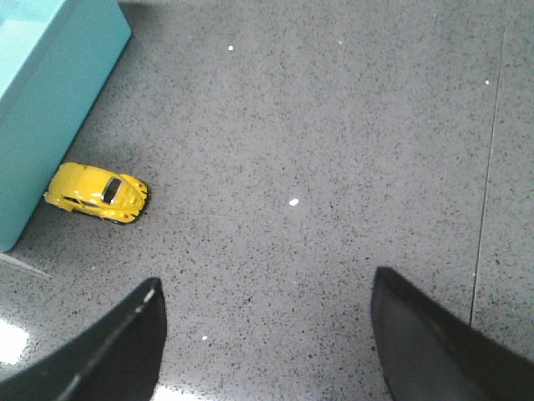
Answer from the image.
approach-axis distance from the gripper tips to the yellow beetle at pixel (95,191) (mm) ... 258
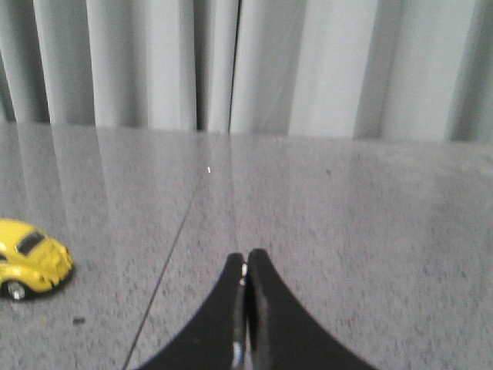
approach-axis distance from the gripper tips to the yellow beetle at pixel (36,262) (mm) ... 123
